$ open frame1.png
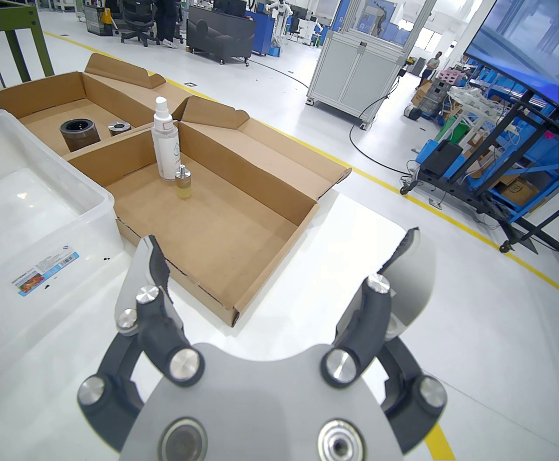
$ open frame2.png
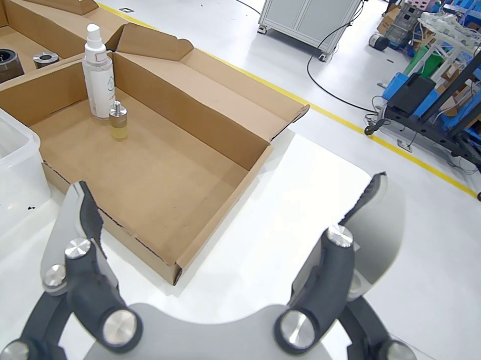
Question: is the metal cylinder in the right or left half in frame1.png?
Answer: left

